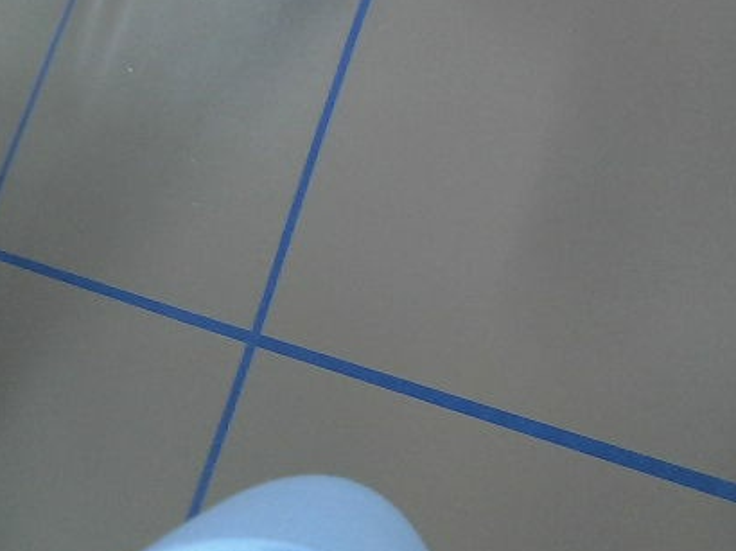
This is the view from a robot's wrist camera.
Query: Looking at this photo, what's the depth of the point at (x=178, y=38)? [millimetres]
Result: 808
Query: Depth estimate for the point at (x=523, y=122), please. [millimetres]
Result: 589
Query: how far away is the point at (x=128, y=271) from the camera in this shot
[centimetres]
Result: 75.3
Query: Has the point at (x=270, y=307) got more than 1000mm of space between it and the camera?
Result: no
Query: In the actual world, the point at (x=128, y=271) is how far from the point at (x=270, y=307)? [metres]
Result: 0.170
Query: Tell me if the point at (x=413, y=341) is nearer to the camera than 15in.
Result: no
